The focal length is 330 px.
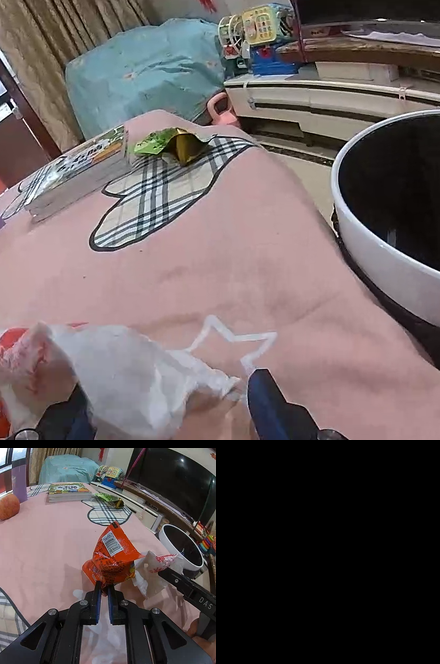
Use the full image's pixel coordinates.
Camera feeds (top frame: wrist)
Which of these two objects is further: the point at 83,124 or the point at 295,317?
the point at 83,124

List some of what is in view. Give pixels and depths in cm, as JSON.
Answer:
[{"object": "white plastic bag", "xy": [124, 377], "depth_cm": 10.5}]

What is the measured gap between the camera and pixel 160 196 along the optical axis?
1.019 ft

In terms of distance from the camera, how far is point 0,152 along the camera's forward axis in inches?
120.70

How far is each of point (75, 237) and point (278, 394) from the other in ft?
0.921

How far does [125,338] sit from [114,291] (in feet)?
0.350

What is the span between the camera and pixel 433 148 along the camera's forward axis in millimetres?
232

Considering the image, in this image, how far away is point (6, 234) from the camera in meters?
0.433

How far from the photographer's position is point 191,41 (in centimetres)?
155.8

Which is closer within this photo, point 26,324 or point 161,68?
point 26,324

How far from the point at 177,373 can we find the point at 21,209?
515mm

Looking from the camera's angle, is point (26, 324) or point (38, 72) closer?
point (26, 324)

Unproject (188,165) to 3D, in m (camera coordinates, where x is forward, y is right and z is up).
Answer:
(0.337, -0.032, 0.057)

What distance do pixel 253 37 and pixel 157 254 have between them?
57.96 inches

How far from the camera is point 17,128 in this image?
310.8 centimetres

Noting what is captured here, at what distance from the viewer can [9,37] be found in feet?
5.583

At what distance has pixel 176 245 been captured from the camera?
23.4 cm

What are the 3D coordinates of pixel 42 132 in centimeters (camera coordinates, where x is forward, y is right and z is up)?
(219.6, -130.9, 73.8)
